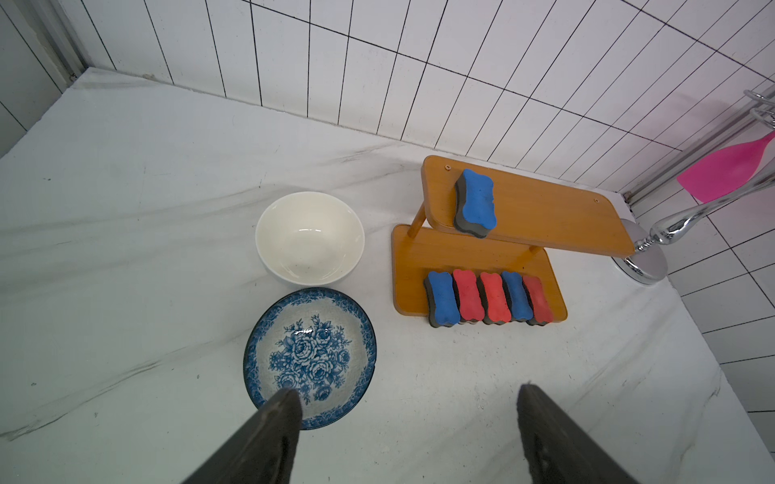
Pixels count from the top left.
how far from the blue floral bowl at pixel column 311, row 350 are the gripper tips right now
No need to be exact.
23 centimeters

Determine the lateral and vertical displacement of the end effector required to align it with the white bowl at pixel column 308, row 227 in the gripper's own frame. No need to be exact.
12 centimeters to the left / 6 centimeters down

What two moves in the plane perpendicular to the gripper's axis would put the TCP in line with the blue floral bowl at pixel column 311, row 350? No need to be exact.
10 centimeters to the left / 14 centimeters down

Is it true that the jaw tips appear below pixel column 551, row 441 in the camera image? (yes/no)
no

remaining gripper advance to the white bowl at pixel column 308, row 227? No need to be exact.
26 centimeters

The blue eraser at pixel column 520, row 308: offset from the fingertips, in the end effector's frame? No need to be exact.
17 centimeters to the right / 16 centimeters down / 24 centimeters forward

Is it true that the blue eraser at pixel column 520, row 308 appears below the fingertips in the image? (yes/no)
no

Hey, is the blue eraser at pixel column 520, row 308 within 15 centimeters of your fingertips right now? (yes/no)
no

